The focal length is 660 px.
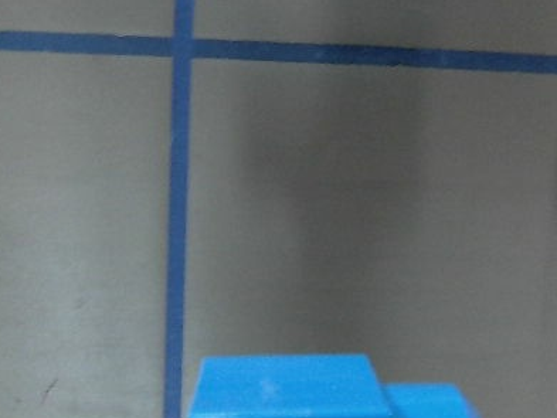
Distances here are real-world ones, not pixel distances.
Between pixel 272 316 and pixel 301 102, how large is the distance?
0.13 m

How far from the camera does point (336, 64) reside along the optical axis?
1.214 feet

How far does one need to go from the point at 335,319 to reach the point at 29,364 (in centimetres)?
18.1

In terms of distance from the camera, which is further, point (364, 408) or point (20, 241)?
point (20, 241)

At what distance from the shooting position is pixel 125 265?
1.251 ft

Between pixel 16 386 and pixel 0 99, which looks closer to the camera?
pixel 0 99

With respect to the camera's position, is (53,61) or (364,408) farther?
(53,61)

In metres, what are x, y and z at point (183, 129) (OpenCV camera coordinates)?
(-0.053, -0.044, 0.371)

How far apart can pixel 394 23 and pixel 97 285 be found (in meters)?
0.22

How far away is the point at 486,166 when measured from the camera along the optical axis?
0.39 meters

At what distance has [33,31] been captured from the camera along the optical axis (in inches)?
14.05

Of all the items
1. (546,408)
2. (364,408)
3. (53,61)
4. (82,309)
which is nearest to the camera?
(364,408)

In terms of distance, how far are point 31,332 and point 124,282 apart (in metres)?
0.06

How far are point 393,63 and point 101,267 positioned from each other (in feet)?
0.66

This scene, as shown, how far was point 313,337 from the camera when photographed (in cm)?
39.6

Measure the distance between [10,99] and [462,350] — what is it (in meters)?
0.30

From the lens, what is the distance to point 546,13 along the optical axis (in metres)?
0.37

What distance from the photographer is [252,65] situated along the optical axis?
0.37m

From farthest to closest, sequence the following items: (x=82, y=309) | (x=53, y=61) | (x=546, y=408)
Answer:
(x=546, y=408), (x=82, y=309), (x=53, y=61)

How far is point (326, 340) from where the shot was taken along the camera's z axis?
397mm

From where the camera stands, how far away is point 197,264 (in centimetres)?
38.4

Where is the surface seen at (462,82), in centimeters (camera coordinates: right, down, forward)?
(10.4, -7.1, 37.6)

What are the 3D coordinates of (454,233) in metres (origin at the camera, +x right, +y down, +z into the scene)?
(0.104, 0.014, 0.391)
